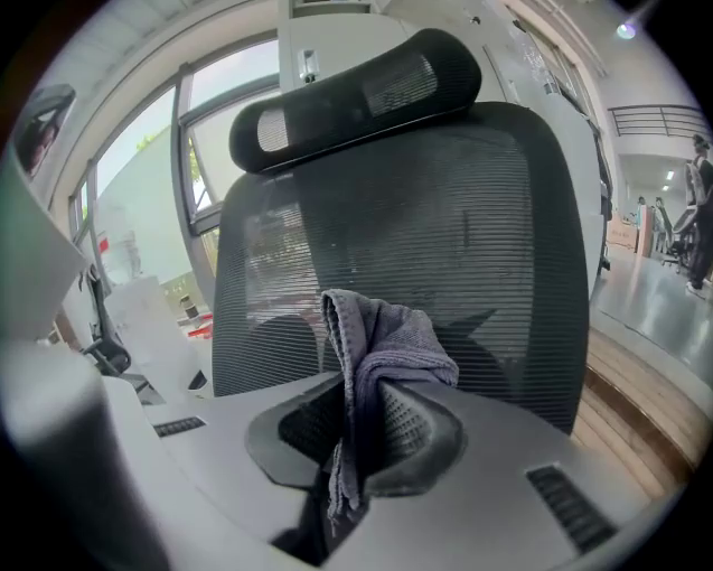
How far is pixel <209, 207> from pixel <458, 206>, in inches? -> 52.7 in
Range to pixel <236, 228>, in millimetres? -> 243 mm, roughly.
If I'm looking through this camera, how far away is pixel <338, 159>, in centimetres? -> The camera is 19.4 cm from pixel <338, 159>.
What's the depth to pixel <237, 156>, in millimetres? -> Roughly 208 mm from the viewpoint.
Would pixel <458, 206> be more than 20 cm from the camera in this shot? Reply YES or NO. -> NO
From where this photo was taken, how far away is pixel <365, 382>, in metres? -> About 0.086 m from the camera.
